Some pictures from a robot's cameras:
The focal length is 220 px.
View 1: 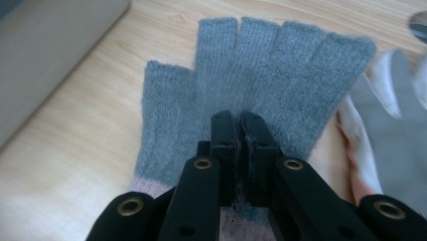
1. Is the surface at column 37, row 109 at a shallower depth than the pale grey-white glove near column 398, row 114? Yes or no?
no
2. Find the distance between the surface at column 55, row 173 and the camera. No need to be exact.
approx. 18 centimetres
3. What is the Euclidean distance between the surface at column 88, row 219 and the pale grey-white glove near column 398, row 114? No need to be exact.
approx. 24 centimetres
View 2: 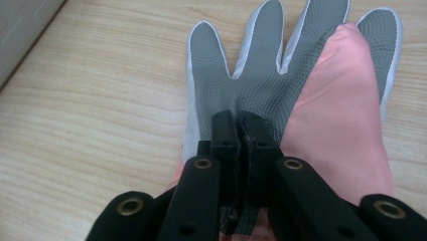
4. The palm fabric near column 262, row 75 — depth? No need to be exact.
approx. 13 centimetres
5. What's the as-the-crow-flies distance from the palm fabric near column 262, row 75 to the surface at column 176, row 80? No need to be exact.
approx. 6 centimetres
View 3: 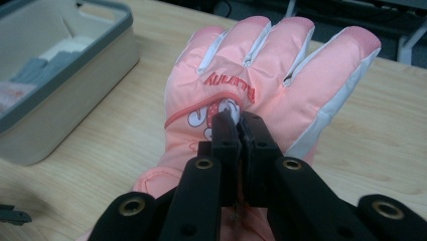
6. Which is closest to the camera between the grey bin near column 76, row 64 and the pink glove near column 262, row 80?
the pink glove
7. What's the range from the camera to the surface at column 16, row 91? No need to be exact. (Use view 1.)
approx. 17 centimetres
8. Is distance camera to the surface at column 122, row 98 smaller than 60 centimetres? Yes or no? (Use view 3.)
yes
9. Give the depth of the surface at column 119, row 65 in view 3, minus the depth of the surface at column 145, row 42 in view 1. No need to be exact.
12 centimetres
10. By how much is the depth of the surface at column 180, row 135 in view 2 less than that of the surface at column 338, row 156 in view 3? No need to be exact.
14 centimetres
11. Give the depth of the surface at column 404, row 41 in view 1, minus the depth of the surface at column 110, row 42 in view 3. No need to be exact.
-9 centimetres
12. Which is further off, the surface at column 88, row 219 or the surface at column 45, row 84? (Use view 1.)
the surface at column 45, row 84
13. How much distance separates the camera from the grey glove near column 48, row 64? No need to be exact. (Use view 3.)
approx. 35 centimetres
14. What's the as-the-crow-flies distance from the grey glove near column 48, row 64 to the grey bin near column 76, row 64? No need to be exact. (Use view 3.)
approx. 14 centimetres
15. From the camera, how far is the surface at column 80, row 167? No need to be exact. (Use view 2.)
approx. 14 centimetres
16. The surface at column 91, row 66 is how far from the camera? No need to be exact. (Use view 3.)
approx. 29 centimetres
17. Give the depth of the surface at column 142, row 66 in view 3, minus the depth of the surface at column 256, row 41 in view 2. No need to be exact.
25 centimetres
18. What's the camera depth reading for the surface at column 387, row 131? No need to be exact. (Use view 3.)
approx. 31 centimetres
